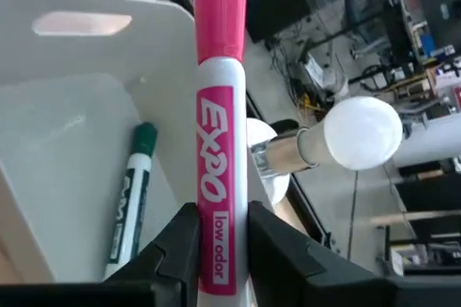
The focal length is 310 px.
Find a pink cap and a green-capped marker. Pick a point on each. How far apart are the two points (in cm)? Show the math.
Pink cap: at (220, 30), depth ≈ 9.8 cm
Green-capped marker: at (130, 203), depth ≈ 21.8 cm
Gap in the image plane ≈ 8.8 cm
Depth gap = 21.8 - 9.8 = 12.0 cm
Distance = √(gap in the image plane² + depth gap²) = √(8.8² + 12.0²) = 14.9 cm
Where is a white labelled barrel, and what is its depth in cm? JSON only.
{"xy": [217, 211], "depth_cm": 9.3}
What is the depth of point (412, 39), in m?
2.447
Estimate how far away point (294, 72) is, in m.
2.967
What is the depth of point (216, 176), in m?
0.094
